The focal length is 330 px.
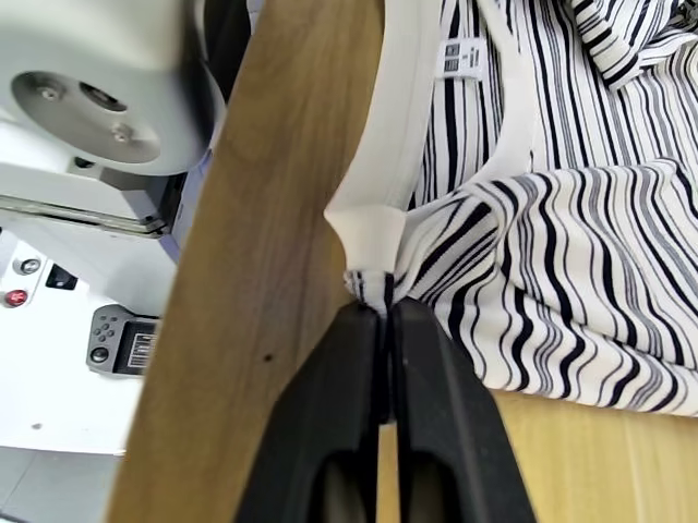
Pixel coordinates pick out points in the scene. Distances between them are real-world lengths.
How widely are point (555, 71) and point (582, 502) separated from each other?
0.19 metres

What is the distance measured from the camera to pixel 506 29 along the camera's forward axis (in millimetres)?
167

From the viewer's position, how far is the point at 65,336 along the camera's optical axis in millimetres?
661

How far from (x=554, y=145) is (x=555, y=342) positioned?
92 millimetres

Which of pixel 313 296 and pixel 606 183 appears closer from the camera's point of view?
pixel 313 296

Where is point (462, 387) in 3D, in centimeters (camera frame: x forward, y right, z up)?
(6.3, 2.0, -2.0)

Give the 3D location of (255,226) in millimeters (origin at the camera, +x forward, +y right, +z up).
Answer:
(107, -32, 18)

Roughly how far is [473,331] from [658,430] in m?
0.09

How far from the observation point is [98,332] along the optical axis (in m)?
0.66

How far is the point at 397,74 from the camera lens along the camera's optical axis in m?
0.13

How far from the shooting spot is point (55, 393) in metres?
0.63

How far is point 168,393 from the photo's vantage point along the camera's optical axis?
3.19 inches

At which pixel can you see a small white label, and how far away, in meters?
(465, 55), 0.154 meters

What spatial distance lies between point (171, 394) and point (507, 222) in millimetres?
115

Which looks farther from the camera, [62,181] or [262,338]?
[62,181]

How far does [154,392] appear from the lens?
0.08 m

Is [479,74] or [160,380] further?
[479,74]

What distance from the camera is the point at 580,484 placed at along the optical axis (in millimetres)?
113
